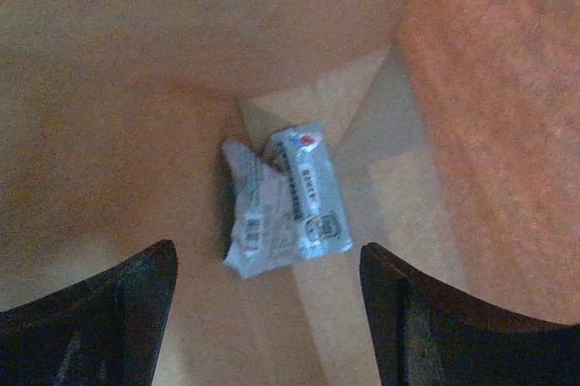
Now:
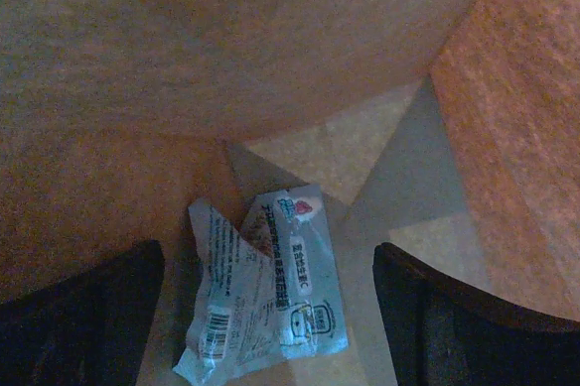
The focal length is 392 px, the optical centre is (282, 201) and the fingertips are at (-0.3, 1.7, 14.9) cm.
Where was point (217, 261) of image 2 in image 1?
[247, 181]
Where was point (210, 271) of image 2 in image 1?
[243, 188]
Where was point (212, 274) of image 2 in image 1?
[244, 190]
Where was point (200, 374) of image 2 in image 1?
[243, 262]
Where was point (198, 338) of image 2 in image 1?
[240, 236]
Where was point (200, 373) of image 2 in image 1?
[243, 261]
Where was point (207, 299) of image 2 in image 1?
[243, 208]
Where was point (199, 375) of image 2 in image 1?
[243, 263]
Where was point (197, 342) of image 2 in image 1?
[239, 239]
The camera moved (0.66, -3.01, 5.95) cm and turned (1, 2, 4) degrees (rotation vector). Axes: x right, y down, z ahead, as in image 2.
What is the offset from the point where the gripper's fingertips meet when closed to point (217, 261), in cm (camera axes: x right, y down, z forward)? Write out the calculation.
In image 1: (247, 181)
Lens distortion: small
With the camera's turn undone = (247, 181) rotated by (-1, -2, -4) degrees = (232, 191)
Parallax in y = 191 - 261 = -70 px
Pixels from centre = 191 - 201 = -10 px
Depth = (focal length × move down - pixels from centre × move ahead) / parallax = (392 × (-3.01) - (-10) × 5.95) / (-70) = (-1179.92 - (-59.5)) / (-70) = -1120.42 / (-70) = 16.0 cm
Right of the camera = (x - centre x) × depth / focal length = (217 - 282) × 16.0 / 392 = -2.7 cm
Down from the camera = (y - centre y) × depth / focal length = (261 - 201) × 16.0 / 392 = 2.4 cm
From the fingertips = (right, down, depth) - fingertips = (-2.7, 2.4, 16.0) - (-0.3, 1.7, 14.9) = (-2.4, 0.7, 1.1) cm
Between the fingers? maybe
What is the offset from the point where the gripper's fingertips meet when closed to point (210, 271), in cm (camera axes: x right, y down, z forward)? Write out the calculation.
In image 1: (243, 188)
Lens distortion: small
With the camera's turn undone = (243, 188) rotated by (-1, -2, -4) degrees = (229, 198)
Parallax in y = 198 - 271 = -73 px
Pixels from centre = 198 - 201 = -3 px
Depth = (focal length × move down - pixels from centre × move ahead) / parallax = (392 × (-3.01) - (-3) × 5.95) / (-73) = (-1179.92 - (-17.85)) / (-73) = -1162.07 / (-73) = 15.9 cm
Right of the camera = (x - centre x) × depth / focal length = (210 - 282) × 15.9 / 392 = -2.9 cm
Down from the camera = (y - centre y) × depth / focal length = (271 - 201) × 15.9 / 392 = 2.8 cm
From the fingertips = (right, down, depth) - fingertips = (-2.9, 2.8, 15.9) - (-0.3, 1.7, 14.9) = (-2.6, 1.1, 1.0) cm
Between the fingers? maybe
